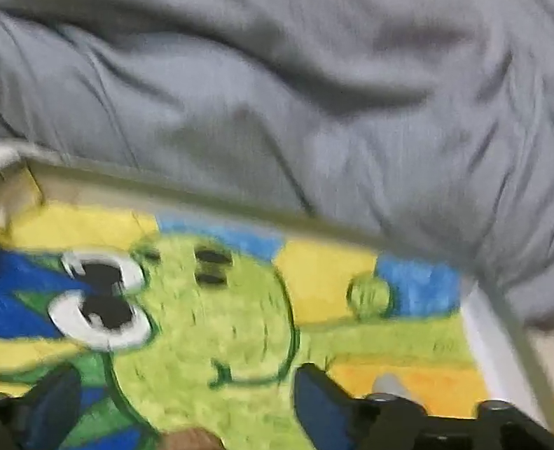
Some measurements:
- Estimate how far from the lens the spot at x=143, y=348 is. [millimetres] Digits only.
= 254
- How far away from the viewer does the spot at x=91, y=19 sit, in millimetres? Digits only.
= 395
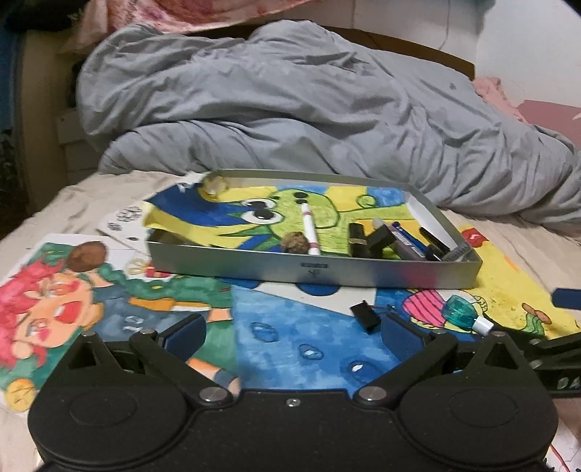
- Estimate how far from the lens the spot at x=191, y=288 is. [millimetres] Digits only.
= 242
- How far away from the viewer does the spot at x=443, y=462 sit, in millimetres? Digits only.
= 34
